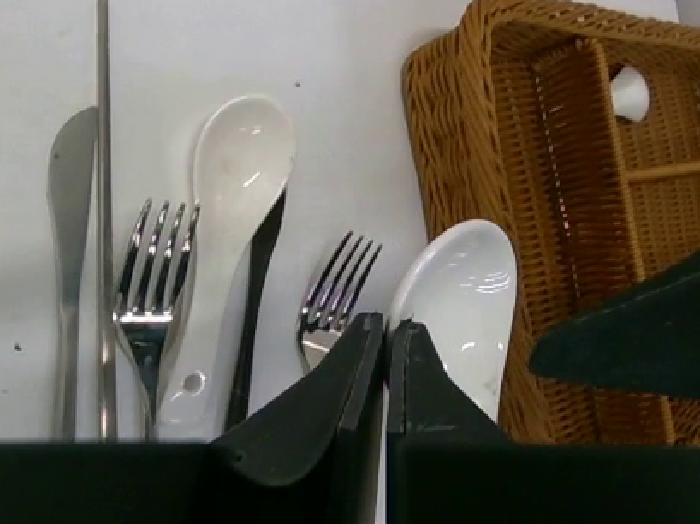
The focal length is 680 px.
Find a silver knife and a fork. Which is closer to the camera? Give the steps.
Silver knife: at (76, 141), depth ≈ 24.8 cm
Fork: at (331, 298), depth ≈ 31.8 cm
Comparison: 24.8 < 31.8
Answer: silver knife
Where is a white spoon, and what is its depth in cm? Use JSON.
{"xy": [459, 286], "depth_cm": 16.2}
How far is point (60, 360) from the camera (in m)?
0.24
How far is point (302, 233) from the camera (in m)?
0.31
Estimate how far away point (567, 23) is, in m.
0.38
